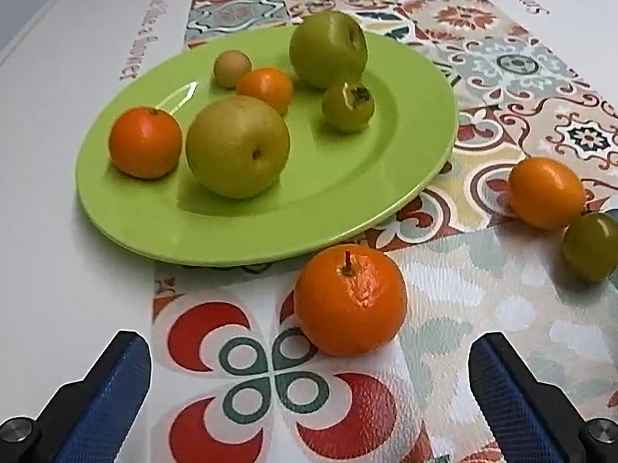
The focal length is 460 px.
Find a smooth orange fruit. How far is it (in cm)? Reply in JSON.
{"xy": [547, 193], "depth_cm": 18.1}
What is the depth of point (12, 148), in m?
0.32
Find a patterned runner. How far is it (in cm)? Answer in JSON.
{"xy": [539, 64], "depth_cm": 30.2}
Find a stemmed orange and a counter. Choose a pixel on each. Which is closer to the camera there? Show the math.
Stemmed orange: pixel (350, 299), depth ≈ 15.1 cm
Counter: pixel (31, 154), depth ≈ 30.6 cm
Compare the depths: 15.1 < 30.6
Answer: stemmed orange
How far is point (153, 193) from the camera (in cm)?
23.6
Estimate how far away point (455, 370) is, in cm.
16.0
